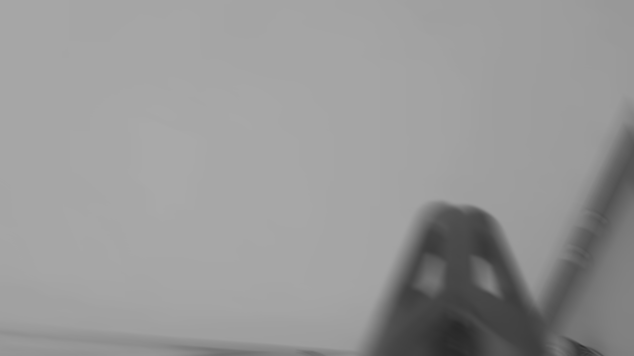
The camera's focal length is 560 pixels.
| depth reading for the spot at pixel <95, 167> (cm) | 91.8 |
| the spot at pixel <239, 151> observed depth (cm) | 87.5 |
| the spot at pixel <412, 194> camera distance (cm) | 89.1 |
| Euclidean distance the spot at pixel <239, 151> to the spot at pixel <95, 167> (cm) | 21.9 |
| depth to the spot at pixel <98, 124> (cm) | 87.4 |
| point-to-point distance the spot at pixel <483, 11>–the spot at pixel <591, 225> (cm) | 48.5 |
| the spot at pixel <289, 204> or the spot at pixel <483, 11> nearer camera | spot at pixel <483, 11> |
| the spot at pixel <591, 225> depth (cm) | 94.8 |
